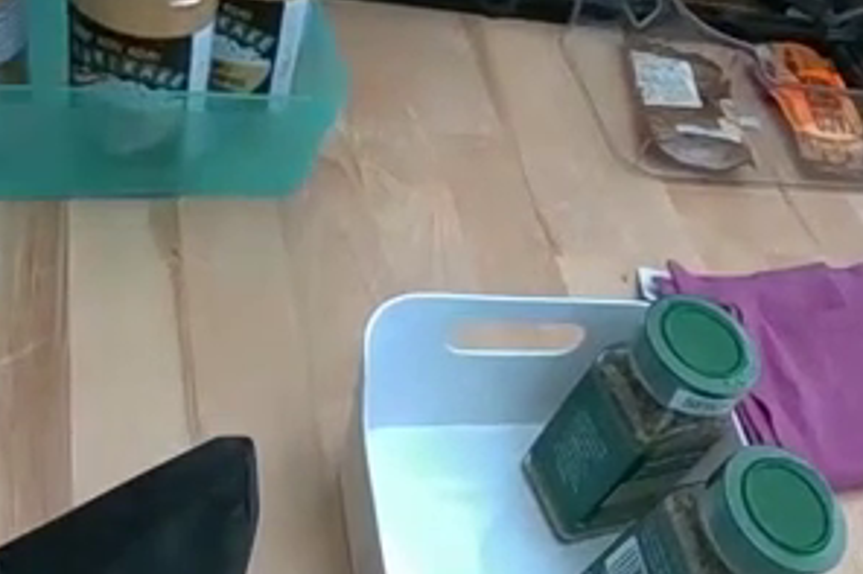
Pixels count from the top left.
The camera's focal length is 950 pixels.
Is the width of the lid @ column 692, row 351 under 6 cm? Yes or no?
yes
The camera is staying still. Which way should the lid @ column 692, row 351 move so it's centred from side to side in the photo?
left
